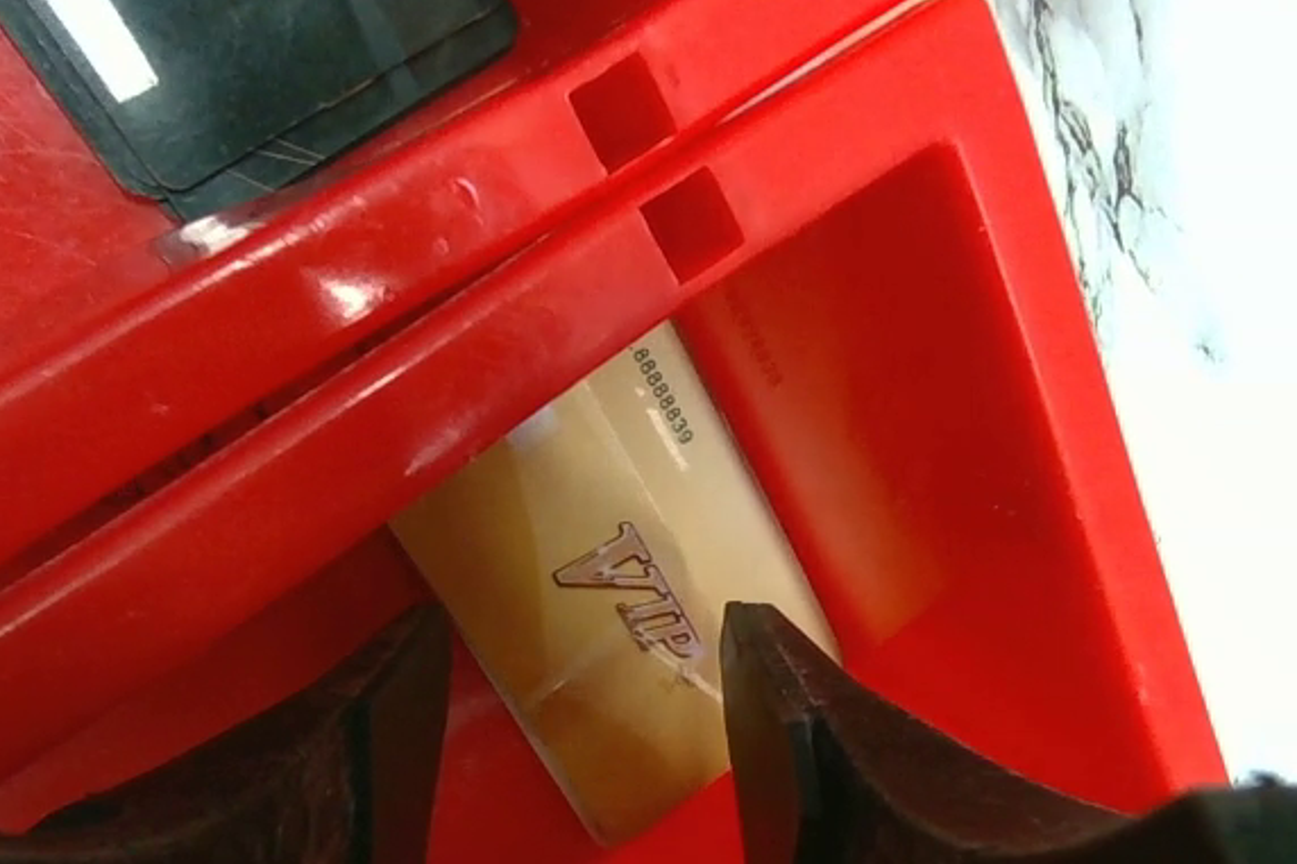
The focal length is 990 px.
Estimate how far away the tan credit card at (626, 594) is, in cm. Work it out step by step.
Actual span ≈ 5.4 cm
Endpoints: (495, 682), (765, 503)
Span in the image = √((765 - 495)² + (682 - 503)²) = 324 px
Distance from the camera = focal length × actual span / span in the image = 990 × 5.4 / 324 = 16.5 cm
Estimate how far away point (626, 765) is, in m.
0.171
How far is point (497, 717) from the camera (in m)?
0.163
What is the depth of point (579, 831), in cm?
17.3
